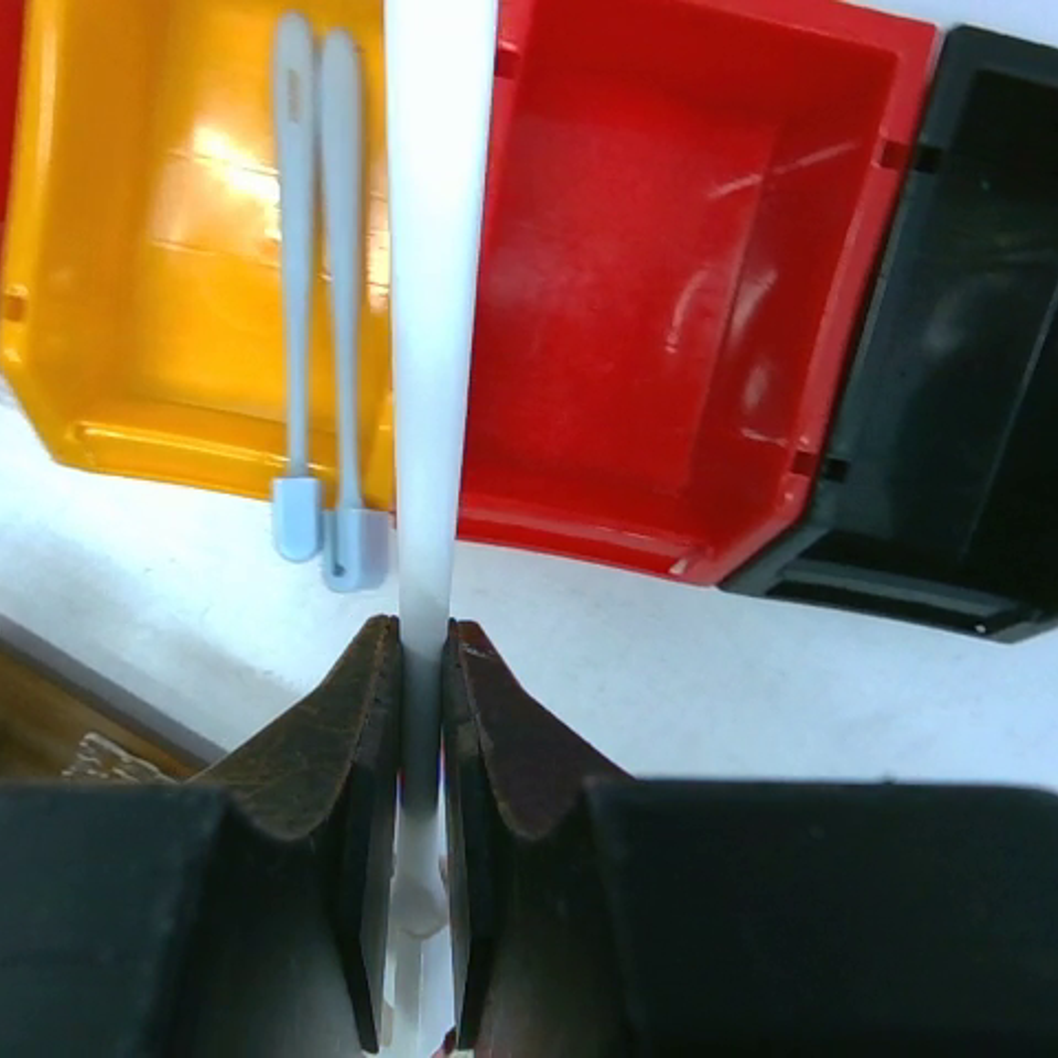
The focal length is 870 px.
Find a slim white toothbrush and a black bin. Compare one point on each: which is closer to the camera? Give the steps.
Slim white toothbrush: at (437, 331), depth ≈ 9.9 cm
Black bin: at (1015, 375), depth ≈ 33.0 cm
Compare the depths: 9.9 < 33.0
Closer to the camera: slim white toothbrush
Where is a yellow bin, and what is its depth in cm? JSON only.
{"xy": [155, 265], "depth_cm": 31.0}
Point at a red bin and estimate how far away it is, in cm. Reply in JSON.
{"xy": [662, 287], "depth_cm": 32.1}
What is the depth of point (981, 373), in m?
0.33
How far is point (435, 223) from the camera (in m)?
0.09
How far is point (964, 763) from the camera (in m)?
0.38
